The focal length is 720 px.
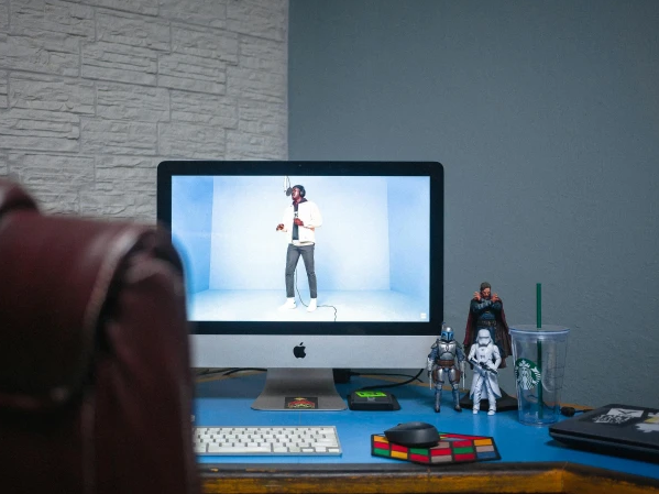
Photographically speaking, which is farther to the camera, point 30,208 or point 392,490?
point 392,490

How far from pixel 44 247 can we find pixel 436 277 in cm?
114

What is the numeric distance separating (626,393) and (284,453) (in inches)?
36.2

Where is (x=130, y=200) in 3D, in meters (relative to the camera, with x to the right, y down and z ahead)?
(-0.53, -0.12, 1.86)

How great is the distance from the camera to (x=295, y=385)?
1.56m

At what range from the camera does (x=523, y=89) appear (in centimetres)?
177

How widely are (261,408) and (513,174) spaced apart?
0.86m

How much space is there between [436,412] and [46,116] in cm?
115

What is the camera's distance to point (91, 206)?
70.5 inches

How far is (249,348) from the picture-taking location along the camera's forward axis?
1451mm

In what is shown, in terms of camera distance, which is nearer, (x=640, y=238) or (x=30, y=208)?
(x=30, y=208)

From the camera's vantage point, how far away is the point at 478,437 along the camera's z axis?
1.16 meters

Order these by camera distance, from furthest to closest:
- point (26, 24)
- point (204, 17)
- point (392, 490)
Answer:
point (204, 17) > point (26, 24) > point (392, 490)

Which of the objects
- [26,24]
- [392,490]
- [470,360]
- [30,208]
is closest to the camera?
[30,208]

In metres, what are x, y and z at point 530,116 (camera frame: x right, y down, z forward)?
(0.49, -0.32, 1.76)

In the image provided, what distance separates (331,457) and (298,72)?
1.39m

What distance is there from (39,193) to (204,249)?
517mm

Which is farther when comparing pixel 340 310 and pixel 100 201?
pixel 100 201

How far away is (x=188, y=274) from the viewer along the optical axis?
142 centimetres

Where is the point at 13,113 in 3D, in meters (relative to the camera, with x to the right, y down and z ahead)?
(-0.75, -0.32, 1.67)

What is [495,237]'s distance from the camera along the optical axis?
182cm

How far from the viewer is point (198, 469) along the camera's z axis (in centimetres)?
43

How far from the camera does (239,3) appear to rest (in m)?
2.09
